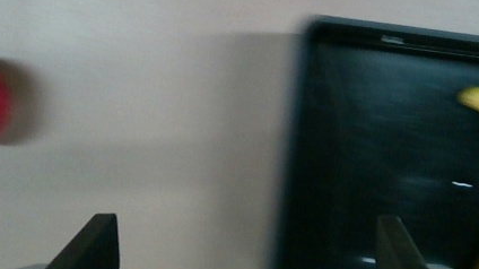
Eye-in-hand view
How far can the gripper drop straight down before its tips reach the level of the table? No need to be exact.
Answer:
roughly 19 centimeters
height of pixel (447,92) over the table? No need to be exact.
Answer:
roughly 0 centimeters
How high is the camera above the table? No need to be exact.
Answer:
roughly 35 centimeters
